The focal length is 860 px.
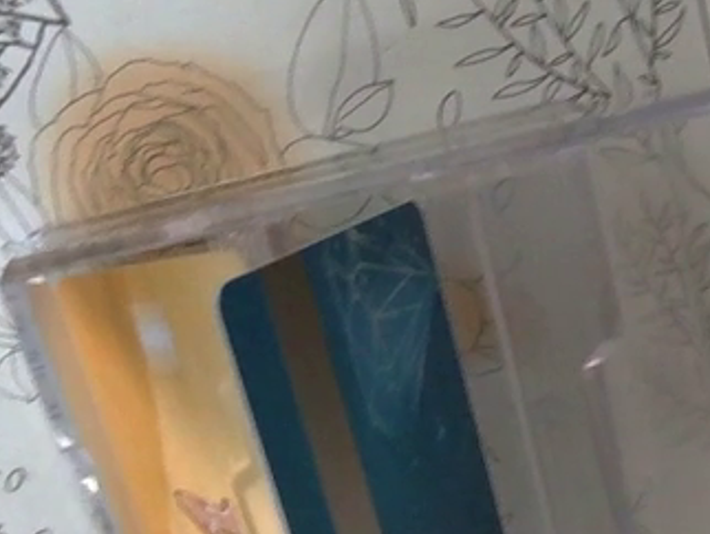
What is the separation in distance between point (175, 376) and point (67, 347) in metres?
0.03

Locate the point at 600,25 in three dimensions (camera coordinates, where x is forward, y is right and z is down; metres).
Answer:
(0.140, 0.041, -0.040)

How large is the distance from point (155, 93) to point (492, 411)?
0.08 meters

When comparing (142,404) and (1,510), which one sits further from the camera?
(1,510)

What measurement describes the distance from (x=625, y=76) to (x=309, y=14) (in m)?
0.05

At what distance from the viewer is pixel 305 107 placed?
14.5 cm

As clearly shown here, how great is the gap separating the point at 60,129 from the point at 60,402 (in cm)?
4.6

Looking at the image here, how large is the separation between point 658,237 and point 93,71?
0.10m

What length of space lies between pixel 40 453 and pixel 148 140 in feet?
0.19

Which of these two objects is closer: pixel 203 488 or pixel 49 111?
pixel 203 488

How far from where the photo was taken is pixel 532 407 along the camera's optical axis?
5.88 inches

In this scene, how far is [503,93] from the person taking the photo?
143 millimetres

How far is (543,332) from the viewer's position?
0.483 feet

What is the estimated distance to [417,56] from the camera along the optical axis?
0.14 m

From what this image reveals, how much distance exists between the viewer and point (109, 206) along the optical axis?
15.0 centimetres

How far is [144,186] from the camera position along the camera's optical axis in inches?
5.86

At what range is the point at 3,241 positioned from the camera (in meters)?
0.15

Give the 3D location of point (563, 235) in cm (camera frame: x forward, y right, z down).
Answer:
(14.4, 3.6, -0.5)

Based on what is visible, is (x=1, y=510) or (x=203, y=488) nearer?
(x=203, y=488)

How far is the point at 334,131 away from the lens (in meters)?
0.14

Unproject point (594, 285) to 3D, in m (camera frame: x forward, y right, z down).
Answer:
(0.145, 0.041, 0.003)
